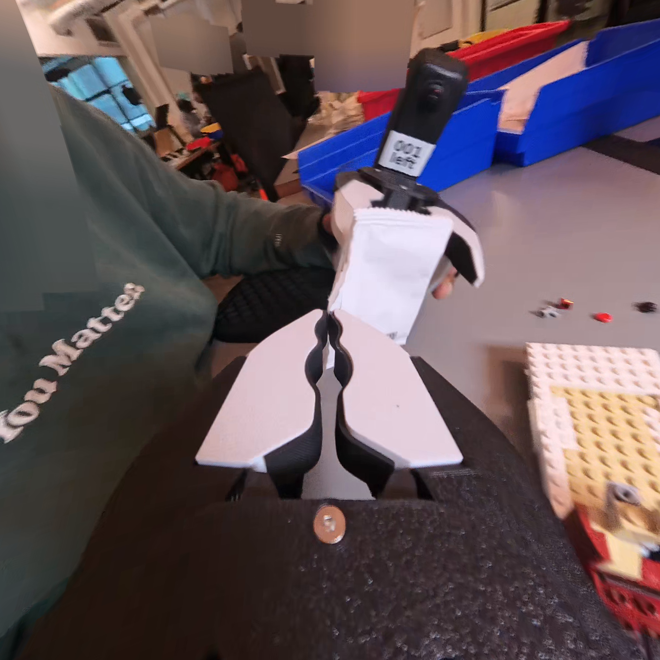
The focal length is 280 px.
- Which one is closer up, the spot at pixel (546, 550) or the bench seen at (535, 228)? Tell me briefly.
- the spot at pixel (546, 550)
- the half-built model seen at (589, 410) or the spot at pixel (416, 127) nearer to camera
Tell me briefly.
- The nearer one is the half-built model seen at (589, 410).
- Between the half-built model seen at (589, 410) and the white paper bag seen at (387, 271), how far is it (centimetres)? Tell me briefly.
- About 14.3cm.
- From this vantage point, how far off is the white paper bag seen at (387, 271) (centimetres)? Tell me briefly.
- About 14.4cm from the camera.
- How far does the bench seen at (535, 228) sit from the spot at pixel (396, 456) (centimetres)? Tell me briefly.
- About 37.1cm.
